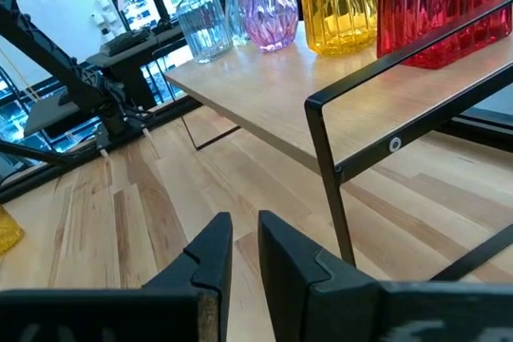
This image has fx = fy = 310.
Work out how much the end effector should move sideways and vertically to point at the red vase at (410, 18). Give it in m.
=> right: 0.110m; up: 0.078m
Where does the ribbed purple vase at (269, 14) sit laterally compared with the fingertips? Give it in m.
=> right: 0.049m
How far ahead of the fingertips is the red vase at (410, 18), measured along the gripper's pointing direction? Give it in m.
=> approx. 0.113m
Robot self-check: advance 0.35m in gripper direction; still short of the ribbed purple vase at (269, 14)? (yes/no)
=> no
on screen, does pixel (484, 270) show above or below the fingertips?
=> below
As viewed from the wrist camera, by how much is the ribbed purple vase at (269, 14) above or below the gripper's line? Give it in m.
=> up: 0.099m
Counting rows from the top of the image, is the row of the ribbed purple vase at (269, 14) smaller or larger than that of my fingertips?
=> smaller
